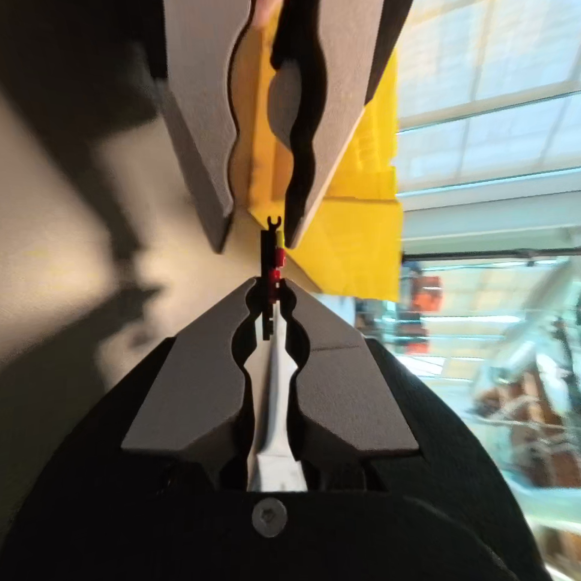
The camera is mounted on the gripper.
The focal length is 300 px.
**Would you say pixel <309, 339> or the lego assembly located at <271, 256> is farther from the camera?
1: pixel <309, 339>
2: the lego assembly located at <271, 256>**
2: the lego assembly located at <271, 256>

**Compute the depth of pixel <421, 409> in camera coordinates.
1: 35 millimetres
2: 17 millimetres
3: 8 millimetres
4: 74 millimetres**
4: 74 millimetres

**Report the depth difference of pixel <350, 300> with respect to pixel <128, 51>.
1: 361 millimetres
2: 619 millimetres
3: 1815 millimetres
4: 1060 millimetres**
2: 619 millimetres

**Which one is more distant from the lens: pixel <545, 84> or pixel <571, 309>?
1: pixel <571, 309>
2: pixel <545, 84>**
1: pixel <571, 309>

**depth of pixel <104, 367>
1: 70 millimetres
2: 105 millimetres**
2: 105 millimetres

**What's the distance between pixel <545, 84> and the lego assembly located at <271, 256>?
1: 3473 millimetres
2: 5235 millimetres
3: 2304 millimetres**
1: 3473 millimetres

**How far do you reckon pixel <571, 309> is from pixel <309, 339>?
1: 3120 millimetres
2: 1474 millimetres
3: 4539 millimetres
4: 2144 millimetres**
3: 4539 millimetres

